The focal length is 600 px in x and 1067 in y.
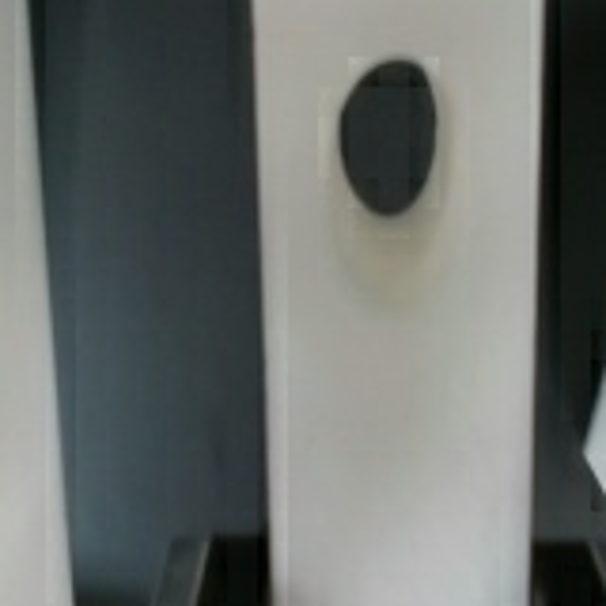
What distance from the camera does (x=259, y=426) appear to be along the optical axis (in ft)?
0.697

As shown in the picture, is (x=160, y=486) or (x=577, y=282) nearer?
(x=577, y=282)

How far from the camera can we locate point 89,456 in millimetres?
217

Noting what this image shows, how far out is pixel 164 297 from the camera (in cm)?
20.6

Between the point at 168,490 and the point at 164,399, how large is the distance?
0.019 meters

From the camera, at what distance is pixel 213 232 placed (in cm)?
20.2

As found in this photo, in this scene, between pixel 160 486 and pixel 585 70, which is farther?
pixel 160 486

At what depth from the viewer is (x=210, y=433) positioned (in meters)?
0.214

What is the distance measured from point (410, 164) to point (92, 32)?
10.4 cm

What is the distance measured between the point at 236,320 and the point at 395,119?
2.59 inches

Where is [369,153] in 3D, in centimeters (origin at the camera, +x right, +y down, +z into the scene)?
(2.1, -2.7, 19.2)

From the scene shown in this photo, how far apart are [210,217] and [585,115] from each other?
0.125 meters

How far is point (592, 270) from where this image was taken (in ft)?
0.643

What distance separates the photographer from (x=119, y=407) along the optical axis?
213mm

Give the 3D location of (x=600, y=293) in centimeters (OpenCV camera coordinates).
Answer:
(10.1, -0.2, 19.7)

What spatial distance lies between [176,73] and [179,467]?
0.252 ft

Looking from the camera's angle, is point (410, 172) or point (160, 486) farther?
point (160, 486)

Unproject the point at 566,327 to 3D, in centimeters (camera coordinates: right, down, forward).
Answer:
(9.0, 0.5, 20.0)

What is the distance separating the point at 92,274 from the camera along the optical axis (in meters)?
0.206

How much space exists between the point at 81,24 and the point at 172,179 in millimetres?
38

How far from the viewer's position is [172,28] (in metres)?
0.192
